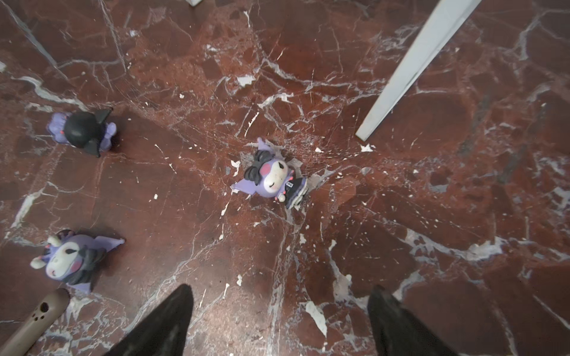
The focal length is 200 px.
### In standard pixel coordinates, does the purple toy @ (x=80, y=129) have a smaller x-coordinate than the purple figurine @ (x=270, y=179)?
yes

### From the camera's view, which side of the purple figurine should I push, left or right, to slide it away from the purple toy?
left

